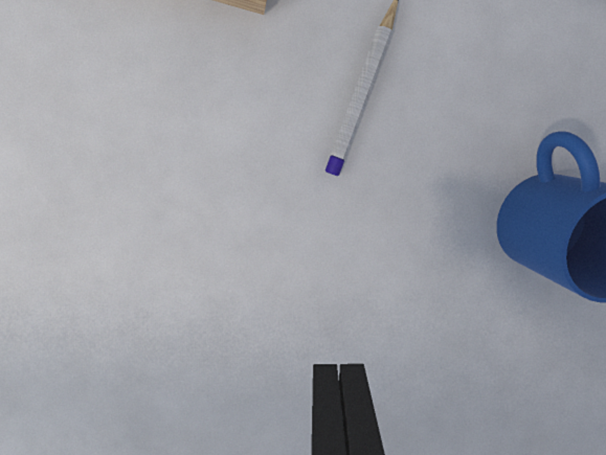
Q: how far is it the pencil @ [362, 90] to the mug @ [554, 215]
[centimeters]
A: It's about 14.8 centimeters.
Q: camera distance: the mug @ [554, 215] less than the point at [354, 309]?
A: yes
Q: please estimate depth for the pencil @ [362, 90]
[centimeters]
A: Approximately 29.9 centimeters.
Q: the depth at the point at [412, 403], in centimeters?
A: About 37.4 centimeters from the camera.
